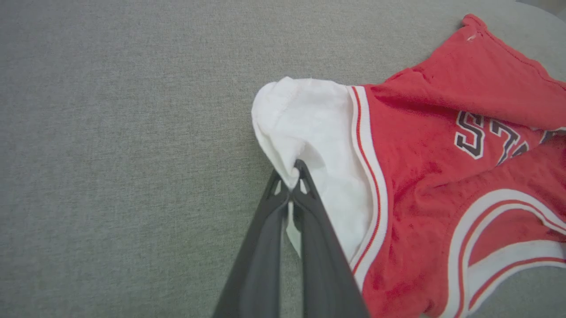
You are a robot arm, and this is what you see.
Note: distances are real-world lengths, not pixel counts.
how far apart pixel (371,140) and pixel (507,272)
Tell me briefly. roughly 13.4 centimeters
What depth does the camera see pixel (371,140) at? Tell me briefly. Depth: 15.5 centimeters.
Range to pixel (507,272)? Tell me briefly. Depth: 14.2 centimeters.
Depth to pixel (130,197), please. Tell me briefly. Close to 13.2 centimeters.
